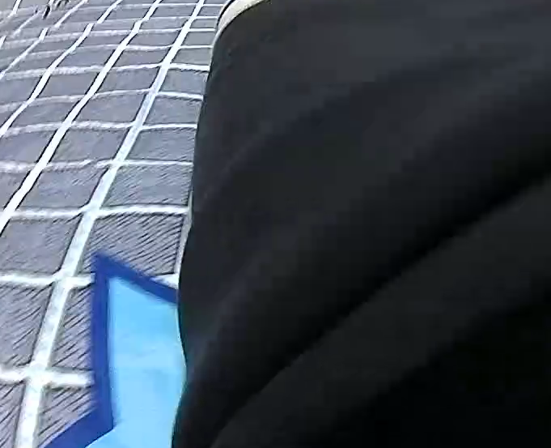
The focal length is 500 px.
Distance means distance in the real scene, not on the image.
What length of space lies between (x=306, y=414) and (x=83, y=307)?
11.0cm

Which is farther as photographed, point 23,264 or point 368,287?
point 23,264

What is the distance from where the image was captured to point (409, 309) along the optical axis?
0.200 feet

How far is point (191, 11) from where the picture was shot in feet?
1.363

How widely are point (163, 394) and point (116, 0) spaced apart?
0.445 metres

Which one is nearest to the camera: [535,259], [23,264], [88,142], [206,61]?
[535,259]

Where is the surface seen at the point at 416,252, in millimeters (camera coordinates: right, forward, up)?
(18, 62, -3)

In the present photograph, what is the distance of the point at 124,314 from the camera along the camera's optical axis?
152 mm

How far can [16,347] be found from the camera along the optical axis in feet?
0.455

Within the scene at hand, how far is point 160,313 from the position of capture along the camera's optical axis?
0.153m

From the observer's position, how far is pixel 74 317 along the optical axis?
150mm

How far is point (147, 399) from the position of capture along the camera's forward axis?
12.7 centimetres

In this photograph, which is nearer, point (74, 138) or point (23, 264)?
point (23, 264)

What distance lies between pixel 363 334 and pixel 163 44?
1.104 feet

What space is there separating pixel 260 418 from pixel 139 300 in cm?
9.6

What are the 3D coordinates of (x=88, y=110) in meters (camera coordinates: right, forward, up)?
(-0.108, 0.267, 0.068)

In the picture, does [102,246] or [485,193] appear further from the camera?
[102,246]

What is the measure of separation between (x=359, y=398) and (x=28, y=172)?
0.208 meters

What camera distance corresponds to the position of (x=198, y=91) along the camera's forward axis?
0.288 m

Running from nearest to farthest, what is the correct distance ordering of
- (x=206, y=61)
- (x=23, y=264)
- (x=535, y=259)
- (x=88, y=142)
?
(x=535, y=259), (x=23, y=264), (x=88, y=142), (x=206, y=61)

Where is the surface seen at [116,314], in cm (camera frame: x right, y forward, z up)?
(-5.1, 15.2, -2.6)

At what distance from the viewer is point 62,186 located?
0.681 feet

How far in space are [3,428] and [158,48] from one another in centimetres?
29.0
